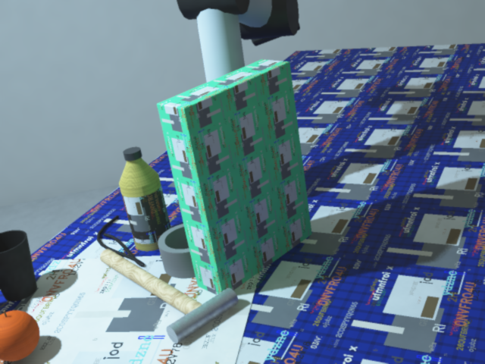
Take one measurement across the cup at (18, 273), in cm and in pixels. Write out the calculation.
Physical span: about 11.3 cm
Opposite edges: (18, 230), (18, 299)
Span in pixels = 299 - 230 = 69 px
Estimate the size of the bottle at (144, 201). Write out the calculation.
Physical span: about 18.5 cm
Opposite edges: (131, 148), (156, 249)
Span in pixels = sqrt((156 - 131)^2 + (249 - 148)^2) = 104 px
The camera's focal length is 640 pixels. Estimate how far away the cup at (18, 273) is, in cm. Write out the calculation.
Depth = focal length * physical span / span in pixels = 640 * 11.3 / 69 = 104.8 cm
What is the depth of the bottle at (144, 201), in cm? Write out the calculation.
Depth = focal length * physical span / span in pixels = 640 * 18.5 / 104 = 113.8 cm
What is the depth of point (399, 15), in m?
3.506
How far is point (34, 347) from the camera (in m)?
0.893
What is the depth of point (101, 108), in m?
3.553
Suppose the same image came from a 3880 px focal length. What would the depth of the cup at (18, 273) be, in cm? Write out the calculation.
Depth = focal length * physical span / span in pixels = 3880 * 11.3 / 69 = 635.4 cm
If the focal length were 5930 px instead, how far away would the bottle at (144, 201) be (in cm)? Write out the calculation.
Depth = focal length * physical span / span in pixels = 5930 * 18.5 / 104 = 1054.9 cm
